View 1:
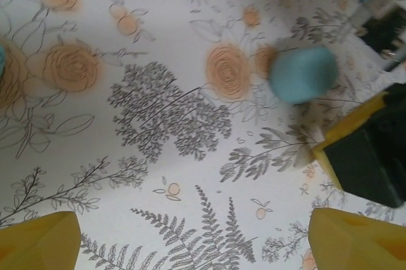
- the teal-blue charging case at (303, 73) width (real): 5.2 cm
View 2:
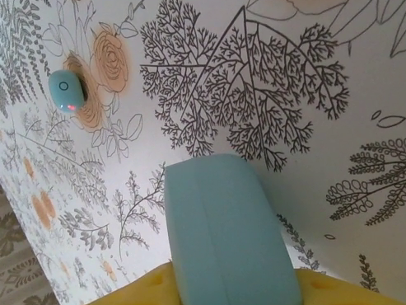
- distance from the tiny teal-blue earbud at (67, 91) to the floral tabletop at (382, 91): 14.9 cm
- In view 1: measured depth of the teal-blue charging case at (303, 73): 20.5 cm
